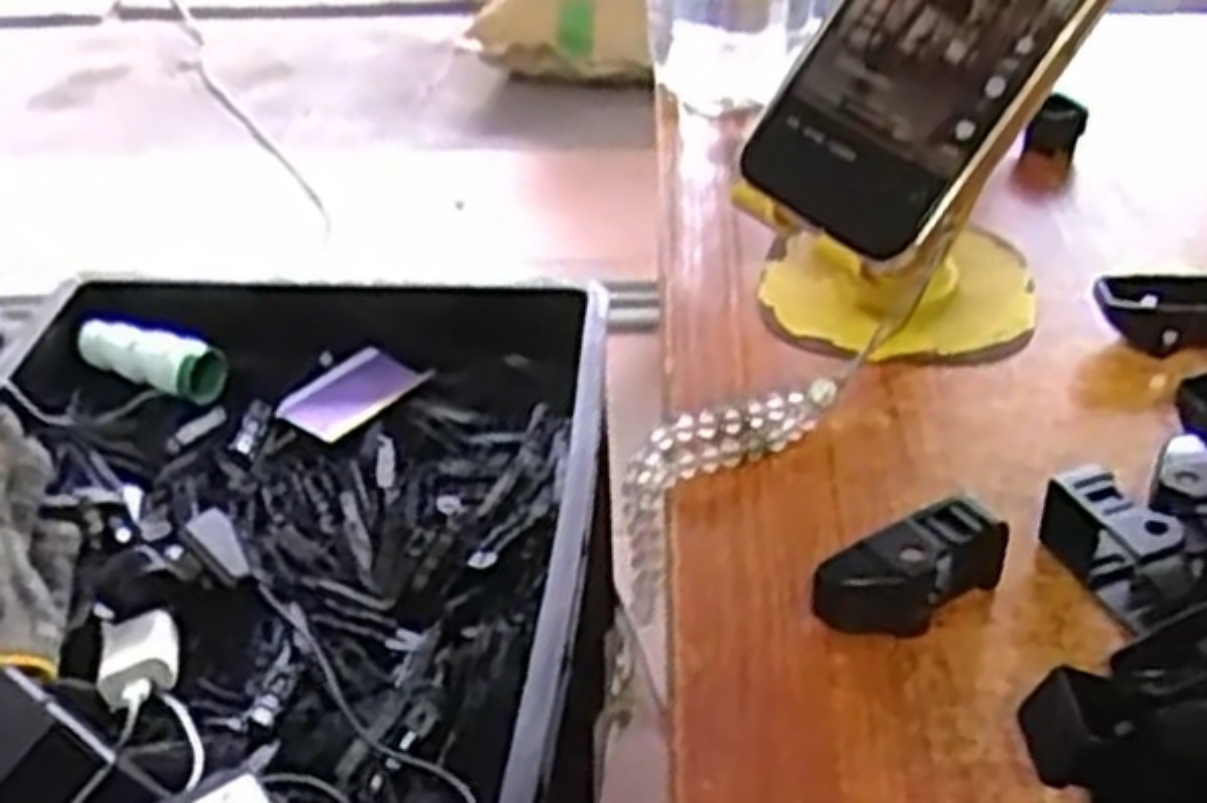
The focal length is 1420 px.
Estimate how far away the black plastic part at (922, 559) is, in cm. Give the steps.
Edges: (819, 620), (1008, 526)
Real size ≈ 5.3 cm
Apparent size = sqrt((1008 - 819)^2 + (620 - 526)^2) = 211 px
Depth = focal length * real size / apparent size = 1420 * 5.3 / 211 = 35.7 cm
